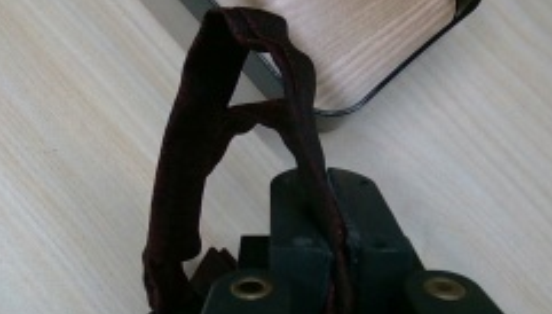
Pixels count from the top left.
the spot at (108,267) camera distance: 7.7 in
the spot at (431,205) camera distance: 8.5 in
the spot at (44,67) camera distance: 8.3 in
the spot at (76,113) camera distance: 8.2 in
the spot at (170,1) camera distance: 8.8 in
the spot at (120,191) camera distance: 8.0 in
